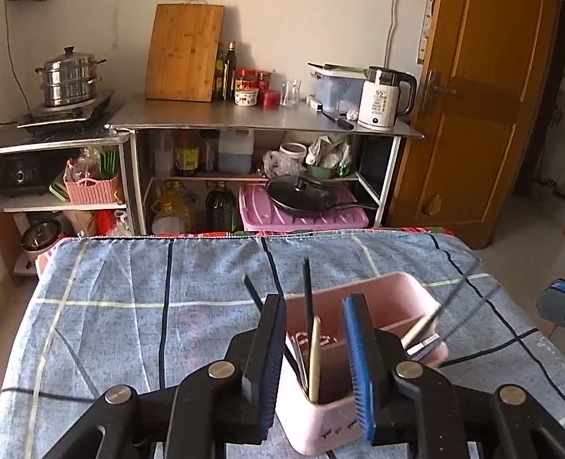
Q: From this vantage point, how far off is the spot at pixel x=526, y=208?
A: The depth is 251.2 centimeters.
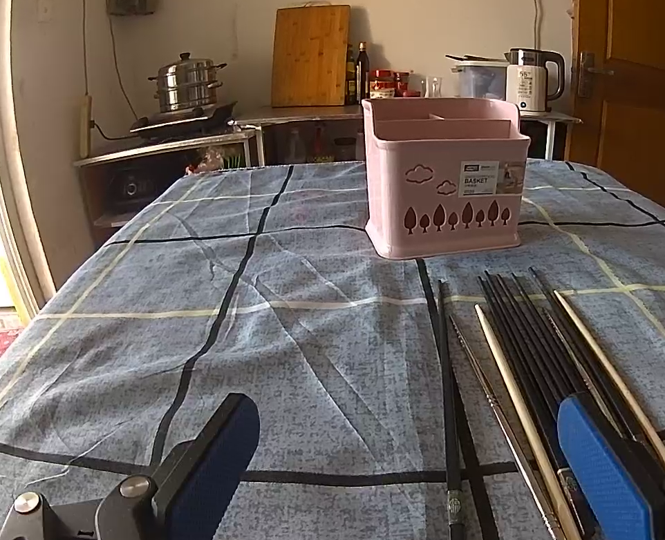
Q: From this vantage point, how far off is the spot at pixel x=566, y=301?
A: The depth is 29.6 centimeters.
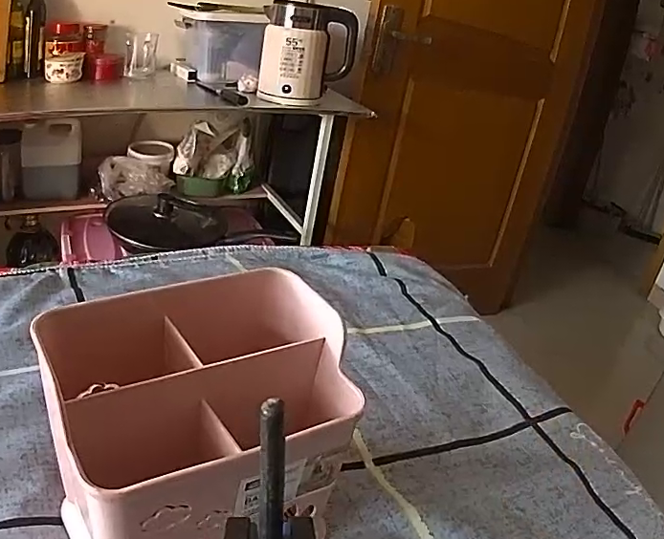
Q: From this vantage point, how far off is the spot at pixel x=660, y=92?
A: The depth is 327.4 centimeters.
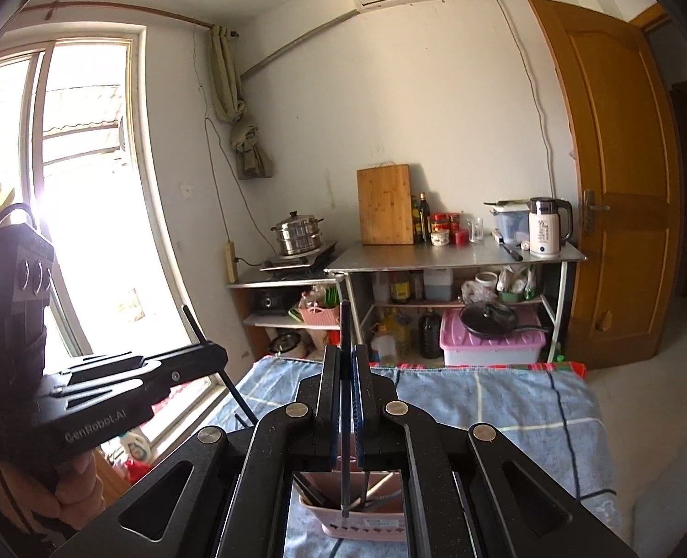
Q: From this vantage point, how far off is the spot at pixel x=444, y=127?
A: The depth is 129.1 centimeters.
